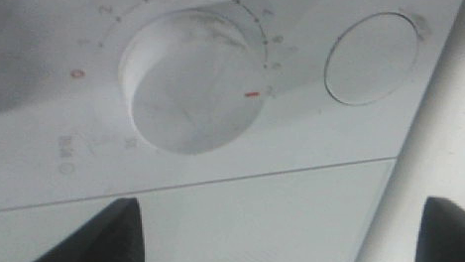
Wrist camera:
The estimated width of the round recessed button at (x=372, y=57) is 3 cm.
